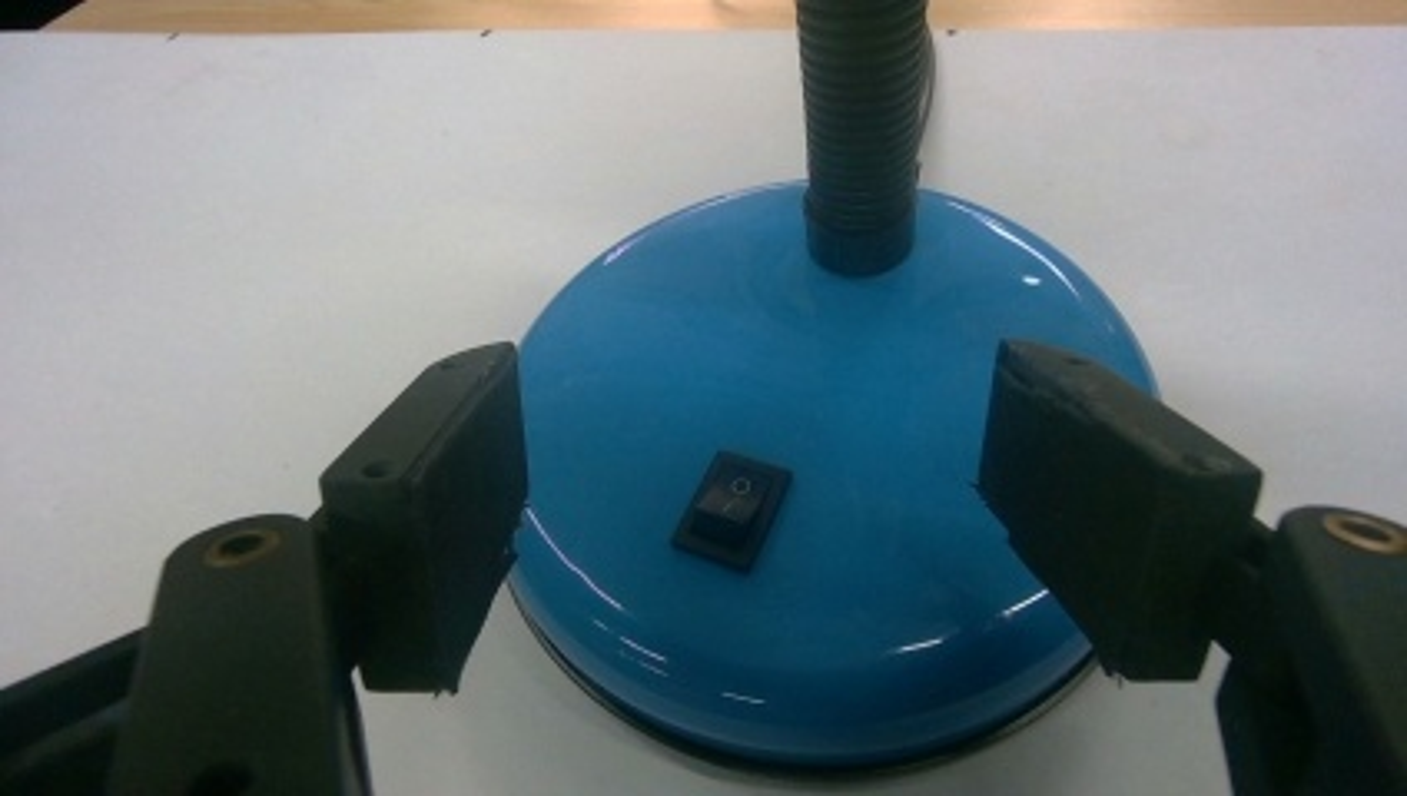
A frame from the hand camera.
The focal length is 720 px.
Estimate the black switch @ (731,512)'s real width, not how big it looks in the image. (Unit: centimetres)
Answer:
1.4
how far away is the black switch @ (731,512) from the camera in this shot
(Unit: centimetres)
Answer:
12.7
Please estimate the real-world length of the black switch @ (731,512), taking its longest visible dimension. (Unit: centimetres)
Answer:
2.0
